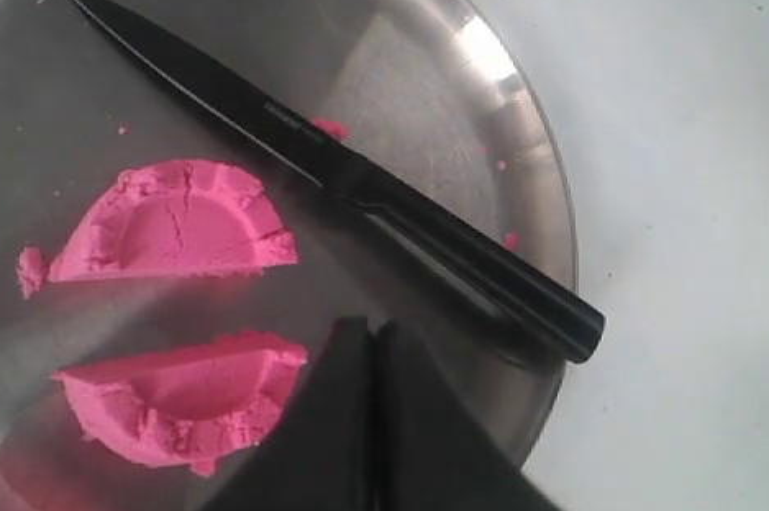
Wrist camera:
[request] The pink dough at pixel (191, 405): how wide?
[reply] 4.2 centimetres.
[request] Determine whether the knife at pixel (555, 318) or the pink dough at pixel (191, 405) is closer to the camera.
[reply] The pink dough.
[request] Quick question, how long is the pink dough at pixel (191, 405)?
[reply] 6.0 centimetres.
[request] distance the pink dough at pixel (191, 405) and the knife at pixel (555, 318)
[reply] 14.0 centimetres.
